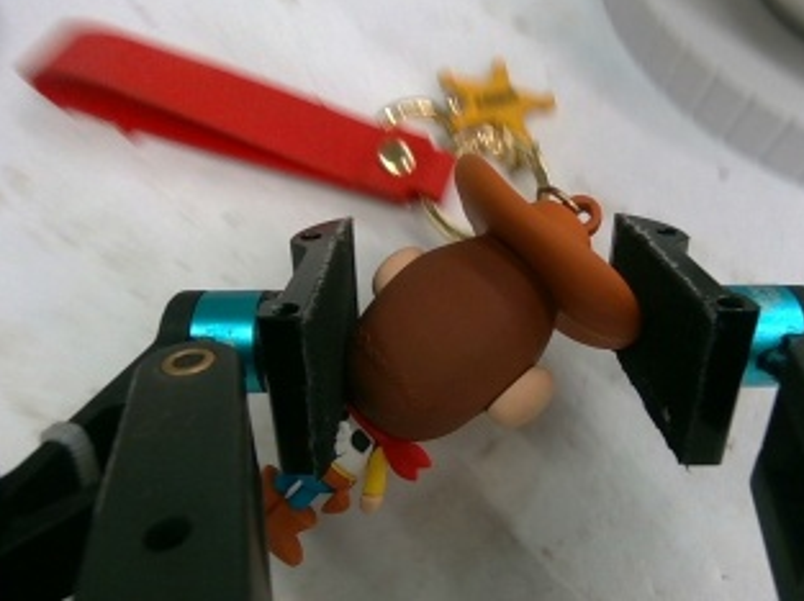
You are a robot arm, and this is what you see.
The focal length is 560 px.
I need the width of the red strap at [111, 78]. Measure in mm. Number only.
19
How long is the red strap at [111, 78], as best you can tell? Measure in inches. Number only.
3.9
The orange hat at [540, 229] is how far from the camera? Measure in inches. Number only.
3.2
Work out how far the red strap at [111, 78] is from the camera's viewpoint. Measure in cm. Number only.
12.9
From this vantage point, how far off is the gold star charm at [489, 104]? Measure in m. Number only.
0.140
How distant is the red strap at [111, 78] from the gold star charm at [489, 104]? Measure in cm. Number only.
8.9
